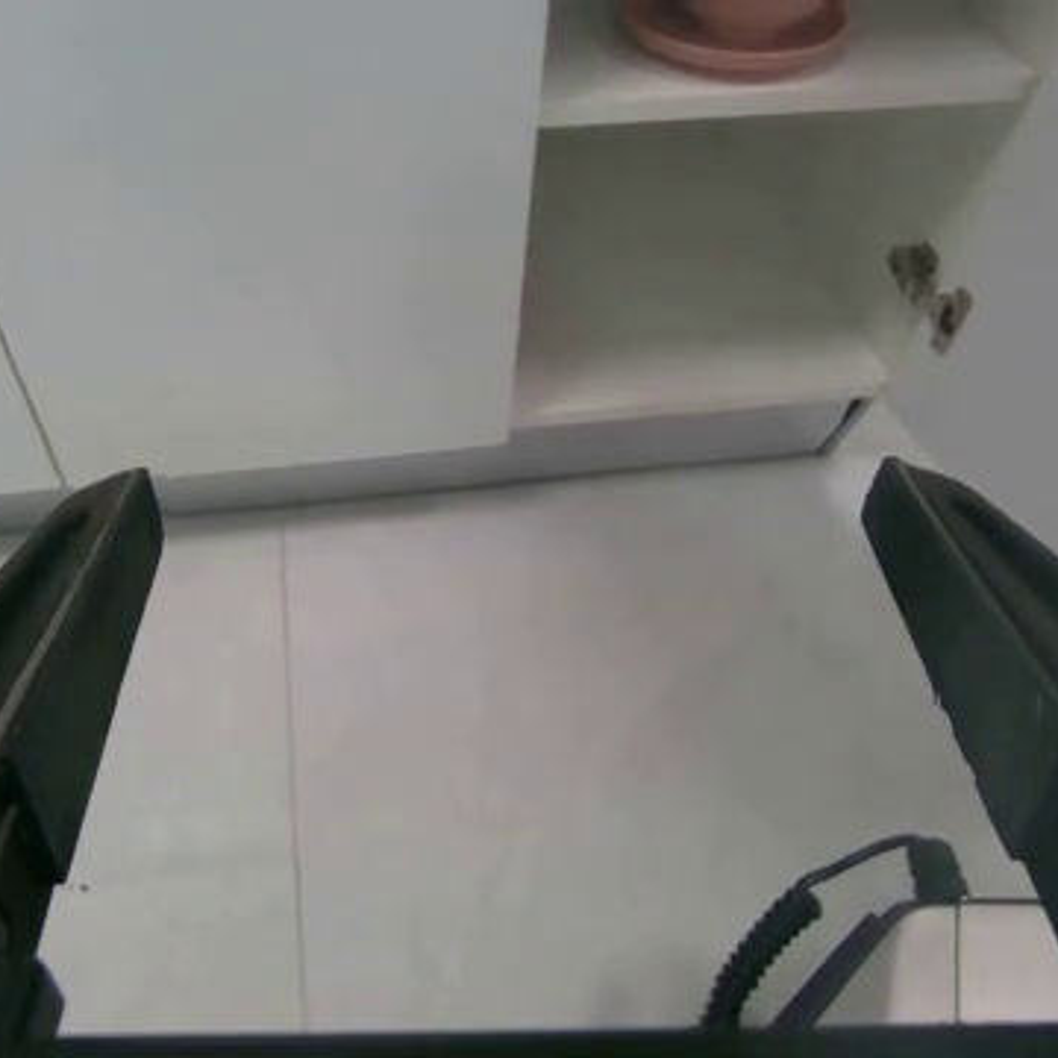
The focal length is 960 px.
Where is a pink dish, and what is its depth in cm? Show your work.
Location: (792, 54)
Edge pixels: (633, 39), (844, 39)
Size in the image = 844 − 633 = 211 px
True size ≈ 15.1 cm
Depth = focal length × true size / size in the image = 960 × 15.1 / 211 = 68.7 cm
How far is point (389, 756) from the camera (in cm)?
78.8
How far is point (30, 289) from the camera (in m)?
0.666
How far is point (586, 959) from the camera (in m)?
0.691
